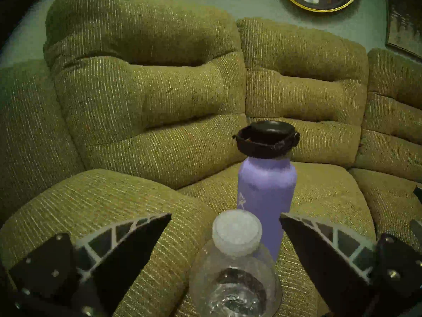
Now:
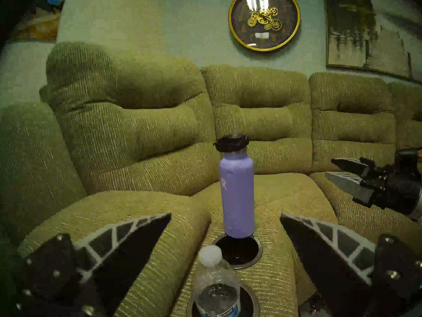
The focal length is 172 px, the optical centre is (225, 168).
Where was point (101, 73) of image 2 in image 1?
[103, 19]
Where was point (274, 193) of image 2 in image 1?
[307, 193]
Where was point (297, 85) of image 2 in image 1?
[355, 58]
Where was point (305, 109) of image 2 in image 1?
[360, 89]
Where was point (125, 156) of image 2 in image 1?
[126, 125]
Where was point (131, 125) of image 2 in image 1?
[136, 86]
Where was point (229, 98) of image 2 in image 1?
[269, 61]
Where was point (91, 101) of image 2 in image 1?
[87, 55]
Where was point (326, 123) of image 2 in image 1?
[382, 112]
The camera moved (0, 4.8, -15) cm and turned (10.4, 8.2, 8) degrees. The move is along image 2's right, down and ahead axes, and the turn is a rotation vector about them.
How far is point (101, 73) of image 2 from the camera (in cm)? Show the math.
In image 1: (103, 19)
Lens distortion: too large to triangulate
Depth by eye ≈ 50.2 cm
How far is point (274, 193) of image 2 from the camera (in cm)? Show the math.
In image 1: (307, 193)
Lens distortion: small
Corrected for the turn = (307, 193) rotated by (-10.4, -8.2, -8) degrees = (286, 214)
Parallax in y = 214 - 193 = 21 px
Pixels from centre = 214 - 168 = 46 px
Depth = (focal length · move down - pixels from centre · move ahead) / parallax = (172 · 4.8 - 46 · (-15)) / 21 = (825.6 - (-690)) / 21 = 1515.6 / 21 = 72.2 cm
